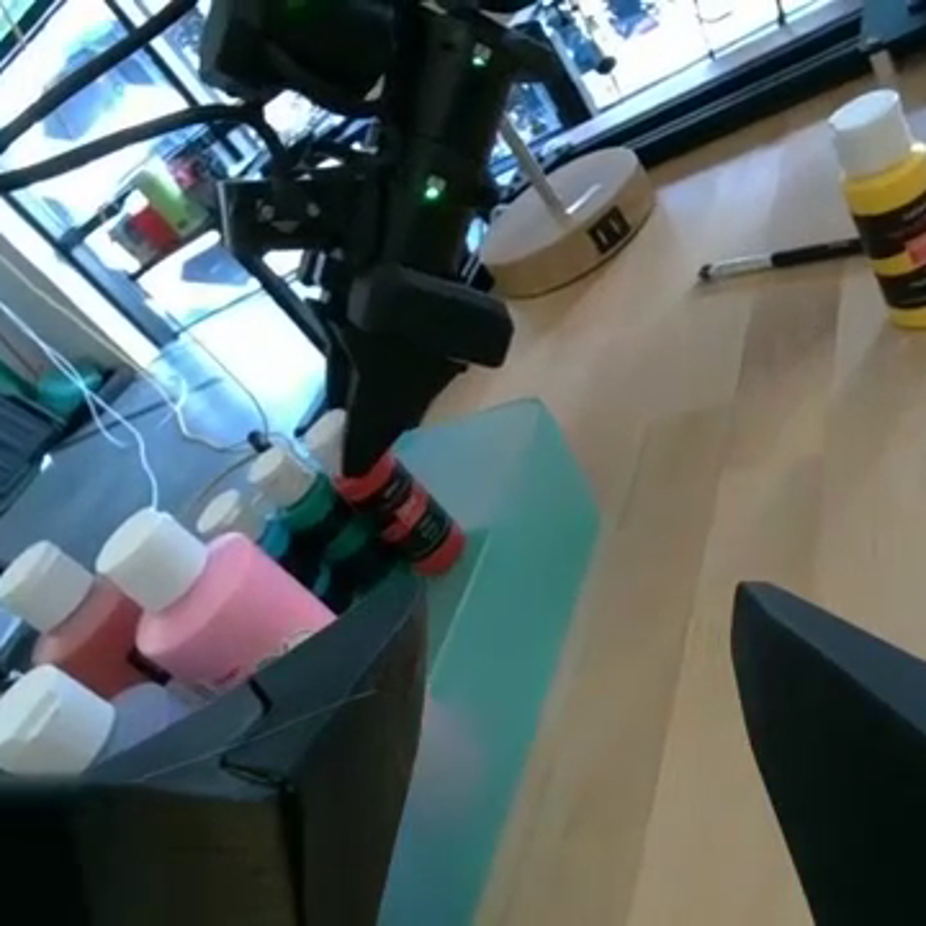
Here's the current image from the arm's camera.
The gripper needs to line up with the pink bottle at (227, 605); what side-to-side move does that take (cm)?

left by 9.7

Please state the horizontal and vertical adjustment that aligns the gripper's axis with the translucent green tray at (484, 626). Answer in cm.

left by 1.7, then down by 10.7

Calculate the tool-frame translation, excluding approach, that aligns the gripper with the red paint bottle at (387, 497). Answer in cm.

left by 6.8, then down by 9.9

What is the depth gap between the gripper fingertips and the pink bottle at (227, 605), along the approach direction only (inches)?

5.3

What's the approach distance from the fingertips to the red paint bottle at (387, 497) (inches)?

11.4

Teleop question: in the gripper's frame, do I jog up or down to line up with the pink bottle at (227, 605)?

down

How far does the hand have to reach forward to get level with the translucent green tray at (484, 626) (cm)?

17.9

